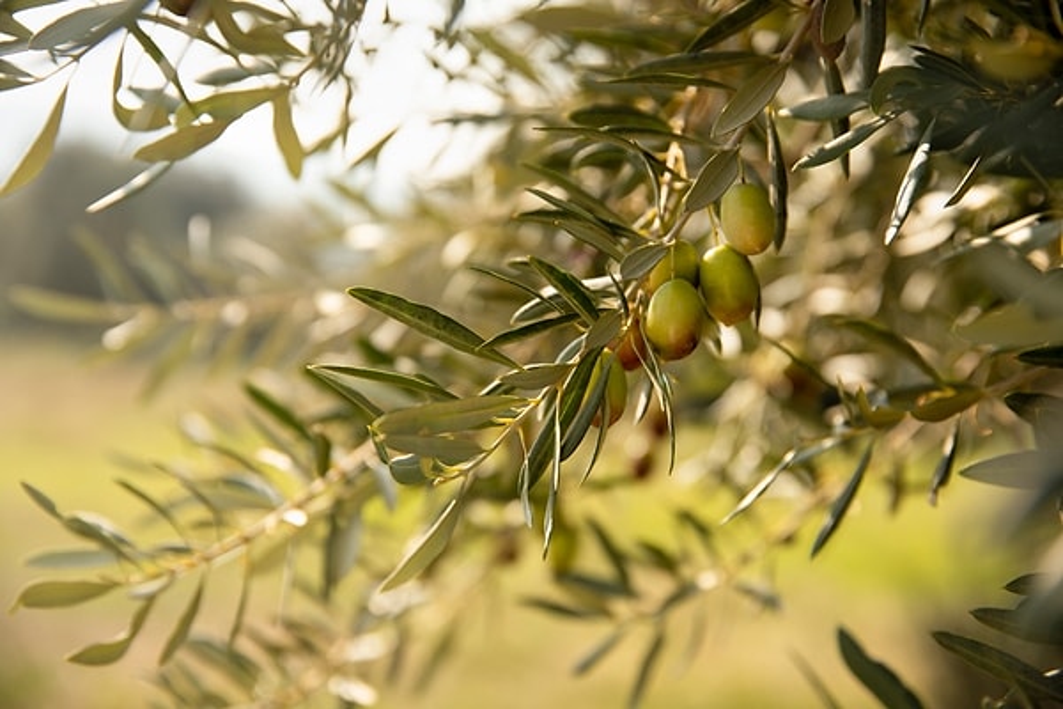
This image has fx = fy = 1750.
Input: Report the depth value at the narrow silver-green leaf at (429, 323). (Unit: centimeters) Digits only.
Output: 48.0
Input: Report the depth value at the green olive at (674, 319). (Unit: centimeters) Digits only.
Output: 46.3
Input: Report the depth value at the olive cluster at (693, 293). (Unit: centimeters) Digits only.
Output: 46.8
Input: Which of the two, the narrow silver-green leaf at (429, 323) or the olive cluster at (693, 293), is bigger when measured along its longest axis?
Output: olive cluster
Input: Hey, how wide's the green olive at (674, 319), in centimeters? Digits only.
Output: 1.6
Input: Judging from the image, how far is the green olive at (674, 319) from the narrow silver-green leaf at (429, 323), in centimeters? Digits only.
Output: 6.8
